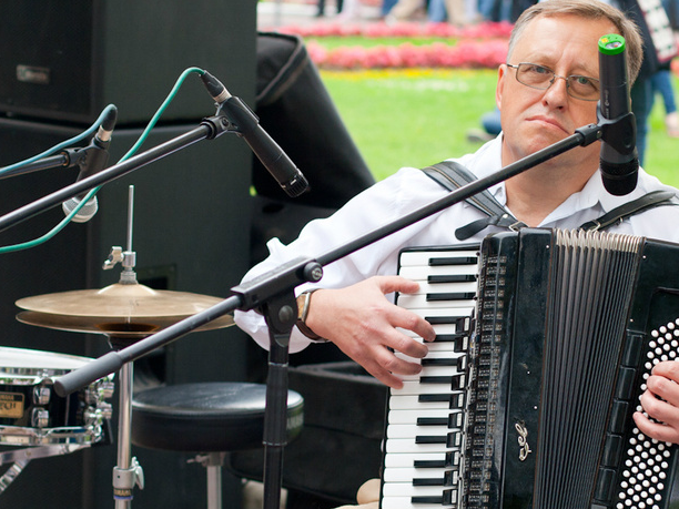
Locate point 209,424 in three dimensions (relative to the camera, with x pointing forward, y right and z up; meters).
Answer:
(7.00, -0.35, -0.46)

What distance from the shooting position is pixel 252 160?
8.88 metres

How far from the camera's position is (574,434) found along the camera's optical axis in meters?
4.80

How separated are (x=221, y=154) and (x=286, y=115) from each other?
44 centimetres

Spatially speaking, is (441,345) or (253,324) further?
(253,324)

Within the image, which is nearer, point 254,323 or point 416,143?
point 254,323

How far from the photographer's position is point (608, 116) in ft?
14.3

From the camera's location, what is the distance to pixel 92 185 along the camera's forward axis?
468 cm

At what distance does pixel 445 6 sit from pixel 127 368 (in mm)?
28028

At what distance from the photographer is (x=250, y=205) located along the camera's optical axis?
8.80 metres

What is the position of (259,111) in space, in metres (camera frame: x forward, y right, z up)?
(8.90, -0.28, 0.49)

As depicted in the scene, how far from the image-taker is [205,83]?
500cm

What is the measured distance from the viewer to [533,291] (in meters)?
4.81

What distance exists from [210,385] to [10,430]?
3.96 feet

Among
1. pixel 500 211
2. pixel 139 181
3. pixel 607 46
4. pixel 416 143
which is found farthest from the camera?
pixel 416 143

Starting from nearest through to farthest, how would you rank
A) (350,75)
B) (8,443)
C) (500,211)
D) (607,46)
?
(607,46) → (500,211) → (8,443) → (350,75)

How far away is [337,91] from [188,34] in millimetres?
15536

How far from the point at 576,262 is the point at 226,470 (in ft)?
13.1

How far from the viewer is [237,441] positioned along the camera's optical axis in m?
7.07

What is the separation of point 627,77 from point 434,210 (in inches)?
17.2

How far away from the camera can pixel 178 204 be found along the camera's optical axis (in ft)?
27.2

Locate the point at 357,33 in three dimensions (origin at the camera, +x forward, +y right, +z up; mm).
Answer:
(31037, 219, 2649)

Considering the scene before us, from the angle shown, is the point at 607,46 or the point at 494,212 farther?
the point at 494,212
